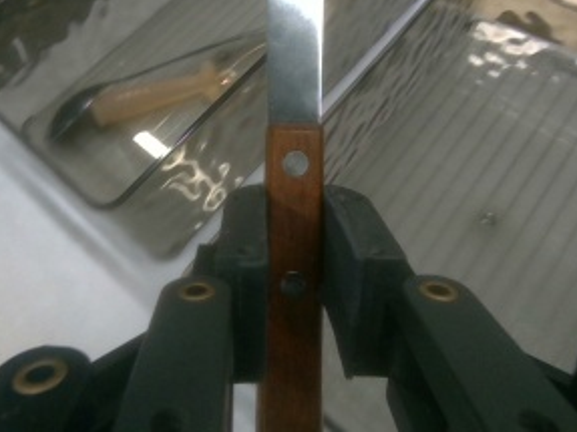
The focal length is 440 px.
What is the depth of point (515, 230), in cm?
22.2
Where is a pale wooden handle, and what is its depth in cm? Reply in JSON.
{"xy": [121, 103], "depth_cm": 27.0}
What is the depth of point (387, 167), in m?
0.245
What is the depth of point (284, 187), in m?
0.089
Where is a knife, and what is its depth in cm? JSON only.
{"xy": [288, 388], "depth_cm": 8.8}
